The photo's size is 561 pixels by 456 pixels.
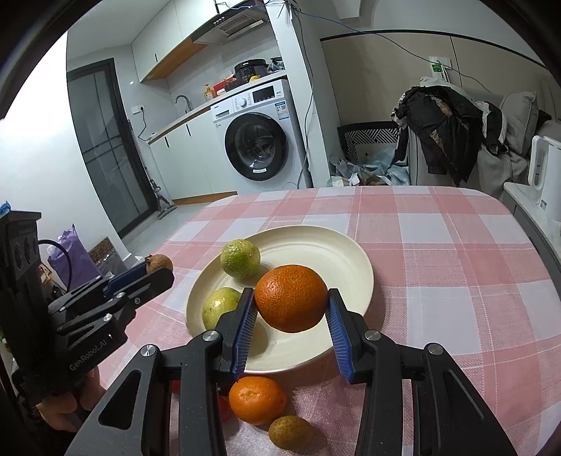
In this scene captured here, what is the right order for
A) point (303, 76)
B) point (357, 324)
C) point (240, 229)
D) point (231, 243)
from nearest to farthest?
1. point (357, 324)
2. point (231, 243)
3. point (240, 229)
4. point (303, 76)

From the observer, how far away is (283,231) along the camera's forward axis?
0.29m

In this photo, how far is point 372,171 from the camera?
1441mm

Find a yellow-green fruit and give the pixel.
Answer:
(221, 310)

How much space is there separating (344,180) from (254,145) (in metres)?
0.74

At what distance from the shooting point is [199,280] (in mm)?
241

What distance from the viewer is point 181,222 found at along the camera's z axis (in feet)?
6.38

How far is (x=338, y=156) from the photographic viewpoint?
158.8 centimetres

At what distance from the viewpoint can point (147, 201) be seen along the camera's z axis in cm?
220.6

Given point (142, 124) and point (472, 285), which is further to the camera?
point (142, 124)

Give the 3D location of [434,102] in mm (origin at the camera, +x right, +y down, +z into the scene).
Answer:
(621, -603, 621)

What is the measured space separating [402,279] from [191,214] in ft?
7.32

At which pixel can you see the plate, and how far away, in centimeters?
[333, 252], 25.1 centimeters

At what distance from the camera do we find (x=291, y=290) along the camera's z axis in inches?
4.12

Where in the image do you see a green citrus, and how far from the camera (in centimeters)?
[241,258], 23.6 centimeters

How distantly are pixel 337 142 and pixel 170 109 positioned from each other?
2.19m

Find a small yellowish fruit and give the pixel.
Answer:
(289, 431)

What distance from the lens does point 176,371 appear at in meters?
0.06

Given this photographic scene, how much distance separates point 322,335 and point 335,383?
0.04 metres

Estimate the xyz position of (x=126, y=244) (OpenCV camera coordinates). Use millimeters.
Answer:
(-1884, 26, 1934)

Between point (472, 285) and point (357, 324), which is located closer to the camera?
point (357, 324)
